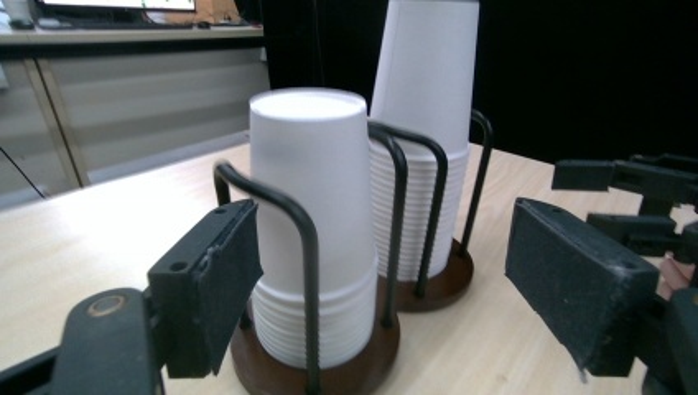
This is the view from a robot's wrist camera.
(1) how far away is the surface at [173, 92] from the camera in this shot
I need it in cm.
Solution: Somewhere near 158.6 centimeters.
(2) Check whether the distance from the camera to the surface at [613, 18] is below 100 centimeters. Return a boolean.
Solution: True
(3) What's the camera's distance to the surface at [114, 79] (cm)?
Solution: I'd say 138.2 centimeters.
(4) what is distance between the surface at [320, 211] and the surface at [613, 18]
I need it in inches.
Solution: I'd say 29.4 inches.
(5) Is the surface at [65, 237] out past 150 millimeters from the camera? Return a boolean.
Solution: True
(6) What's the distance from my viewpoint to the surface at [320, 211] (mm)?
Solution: 163 millimeters, roughly.
